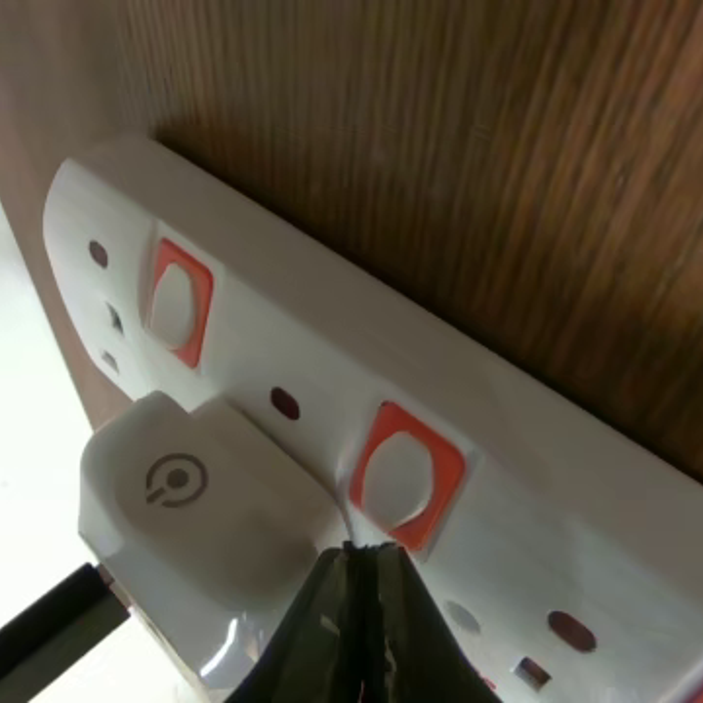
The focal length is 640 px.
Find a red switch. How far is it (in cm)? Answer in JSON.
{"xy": [411, 465], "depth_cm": 9.5}
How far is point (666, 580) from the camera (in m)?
0.076
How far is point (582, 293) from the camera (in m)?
0.084
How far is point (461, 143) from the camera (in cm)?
8.5
